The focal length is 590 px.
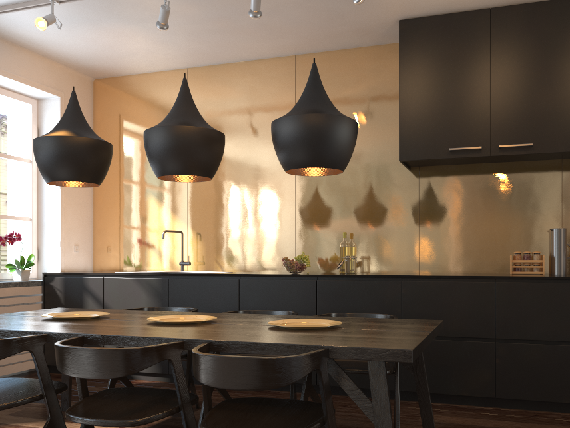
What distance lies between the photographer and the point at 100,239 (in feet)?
19.3

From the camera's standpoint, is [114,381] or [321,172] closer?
[321,172]

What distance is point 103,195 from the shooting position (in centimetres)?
590

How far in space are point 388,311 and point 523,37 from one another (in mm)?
2132

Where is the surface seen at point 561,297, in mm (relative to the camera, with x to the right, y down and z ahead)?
(1789, 539, 3726)

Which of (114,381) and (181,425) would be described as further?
(114,381)

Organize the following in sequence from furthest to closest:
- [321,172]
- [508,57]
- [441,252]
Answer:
[441,252] → [508,57] → [321,172]

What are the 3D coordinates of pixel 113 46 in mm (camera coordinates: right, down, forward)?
(-1437, -1399, 5117)

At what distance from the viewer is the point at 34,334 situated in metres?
2.62

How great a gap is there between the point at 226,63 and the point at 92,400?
3.73m

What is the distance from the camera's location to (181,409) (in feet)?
7.64

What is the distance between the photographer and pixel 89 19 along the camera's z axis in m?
4.56

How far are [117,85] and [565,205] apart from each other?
422 centimetres

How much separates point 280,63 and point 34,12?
198 cm

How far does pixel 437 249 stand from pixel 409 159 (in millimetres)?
824

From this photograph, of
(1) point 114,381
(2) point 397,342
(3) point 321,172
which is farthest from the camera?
(1) point 114,381

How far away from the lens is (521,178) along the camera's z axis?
453 cm

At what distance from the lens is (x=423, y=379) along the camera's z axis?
9.80 ft

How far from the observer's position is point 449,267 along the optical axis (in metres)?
4.67

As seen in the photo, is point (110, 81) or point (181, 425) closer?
point (181, 425)

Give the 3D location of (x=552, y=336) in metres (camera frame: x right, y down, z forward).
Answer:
(1.74, 0.79, 3.73)

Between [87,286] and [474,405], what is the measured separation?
3.26m

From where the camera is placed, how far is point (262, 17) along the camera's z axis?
14.7 feet
